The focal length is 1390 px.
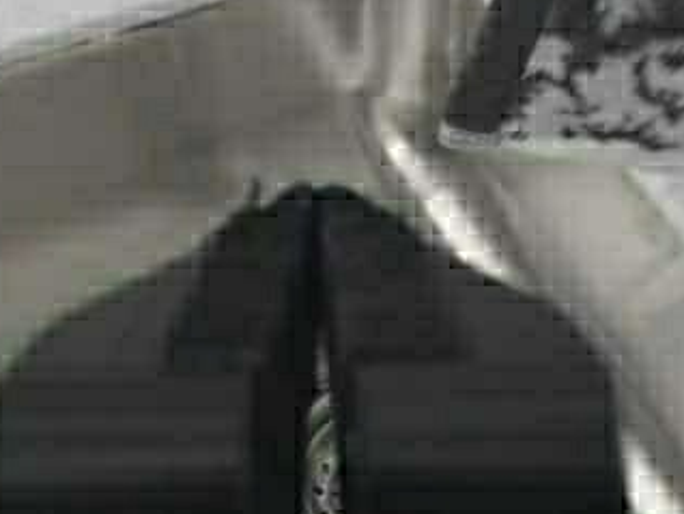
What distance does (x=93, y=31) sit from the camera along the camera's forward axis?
1.807 feet

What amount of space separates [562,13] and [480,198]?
0.27 m

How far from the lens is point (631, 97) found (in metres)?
0.33

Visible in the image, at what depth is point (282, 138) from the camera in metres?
0.63

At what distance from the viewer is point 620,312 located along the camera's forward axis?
0.50 metres

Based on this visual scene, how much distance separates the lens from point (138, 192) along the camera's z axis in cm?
61.6

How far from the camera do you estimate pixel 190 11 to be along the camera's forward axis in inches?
22.09

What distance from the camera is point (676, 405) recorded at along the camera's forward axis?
1.582 feet

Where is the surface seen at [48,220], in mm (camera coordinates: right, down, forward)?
(-128, -16, 602)

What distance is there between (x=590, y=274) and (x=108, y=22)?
21.5 centimetres

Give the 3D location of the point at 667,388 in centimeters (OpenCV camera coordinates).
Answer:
(11.3, 4.6, 48.4)

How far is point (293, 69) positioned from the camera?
1.965 ft

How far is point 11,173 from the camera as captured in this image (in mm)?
574

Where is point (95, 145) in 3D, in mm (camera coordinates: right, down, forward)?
(-104, -47, 583)
